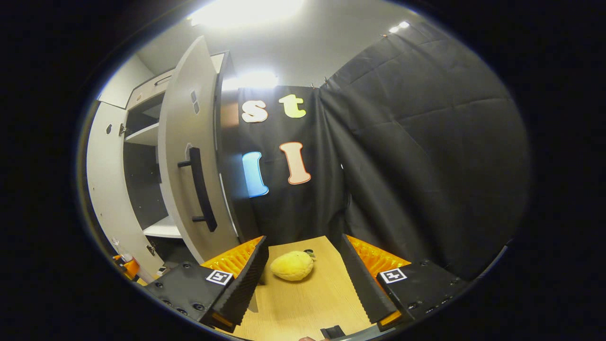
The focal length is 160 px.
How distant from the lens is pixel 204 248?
0.179m

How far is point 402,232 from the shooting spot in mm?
584

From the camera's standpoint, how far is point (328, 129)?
3.695 feet

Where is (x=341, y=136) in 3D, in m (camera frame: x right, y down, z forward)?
(0.268, -0.298, 1.006)

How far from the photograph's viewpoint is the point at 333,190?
3.399 ft

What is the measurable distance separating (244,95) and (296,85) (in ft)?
1.838

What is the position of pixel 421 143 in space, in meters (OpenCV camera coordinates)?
(0.502, -0.147, 0.486)

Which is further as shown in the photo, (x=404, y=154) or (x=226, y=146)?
(x=404, y=154)

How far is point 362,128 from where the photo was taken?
2.638 feet

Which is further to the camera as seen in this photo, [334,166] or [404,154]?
[334,166]

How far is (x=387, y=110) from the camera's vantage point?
0.613m

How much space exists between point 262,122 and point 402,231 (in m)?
1.139

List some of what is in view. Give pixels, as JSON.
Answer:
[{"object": "table", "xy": [307, 303]}]

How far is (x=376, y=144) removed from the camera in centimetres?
72.9

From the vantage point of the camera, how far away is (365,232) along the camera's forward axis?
2.797 ft

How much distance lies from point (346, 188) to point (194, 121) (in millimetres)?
1001

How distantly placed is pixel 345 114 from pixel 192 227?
1.048m

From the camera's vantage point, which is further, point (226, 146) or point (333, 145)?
point (333, 145)
